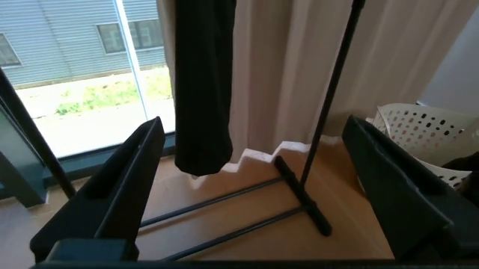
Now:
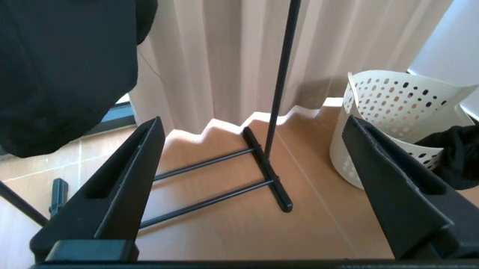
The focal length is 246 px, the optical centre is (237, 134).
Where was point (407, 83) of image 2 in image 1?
[425, 114]
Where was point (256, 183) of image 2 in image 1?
[292, 209]
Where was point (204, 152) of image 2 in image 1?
[241, 181]
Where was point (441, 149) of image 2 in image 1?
[470, 172]
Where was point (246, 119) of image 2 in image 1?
[276, 147]
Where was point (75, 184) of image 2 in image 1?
hidden
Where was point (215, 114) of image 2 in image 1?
[249, 144]
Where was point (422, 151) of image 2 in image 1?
[451, 174]
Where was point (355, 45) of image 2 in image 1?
[373, 82]
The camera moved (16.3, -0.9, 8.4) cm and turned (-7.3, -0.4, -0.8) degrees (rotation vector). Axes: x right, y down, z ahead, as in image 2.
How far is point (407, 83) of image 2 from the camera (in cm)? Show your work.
Match in image 1: (425, 114)
Lens distortion: small
With the camera's turn undone = (425, 114) rotated by (7.3, 0.4, 0.8) degrees = (432, 84)
Disparity in x = 432 - 407 = 25 px
Pixels from centre = 432 - 237 = 195 px
Depth = (focal length * move right - pixels from centre * move ahead) / disparity = (246 * 16.3 - 195 * 8.4) / 25 = (4009.8 - 1638) / 25 = 2371.8 / 25 = 94.9 cm
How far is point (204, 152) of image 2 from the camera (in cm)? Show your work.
Match in image 1: (241, 181)
Lens distortion: small
With the camera's turn undone = (241, 181) rotated by (7.3, 0.4, 0.8) degrees = (242, 149)
Disparity in x = 242 - 204 = 38 px
Pixels from centre = 242 - 237 = 5 px
Depth = (focal length * move right - pixels from centre * move ahead) / disparity = (246 * 16.3 - 5 * 8.4) / 38 = (4009.8 - 42) / 38 = 3967.8 / 38 = 104.4 cm
